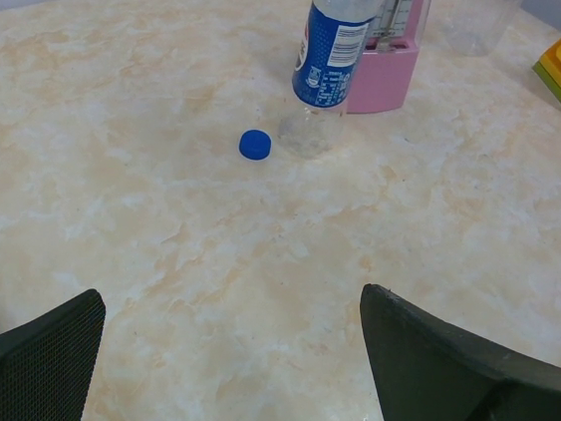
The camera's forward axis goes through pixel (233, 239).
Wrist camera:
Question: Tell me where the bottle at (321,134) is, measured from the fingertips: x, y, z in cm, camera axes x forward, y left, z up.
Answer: (24.6, -8.1, 11.6)

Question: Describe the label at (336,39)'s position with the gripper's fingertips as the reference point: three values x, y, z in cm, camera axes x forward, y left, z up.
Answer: (16.5, -7.6, 16.6)

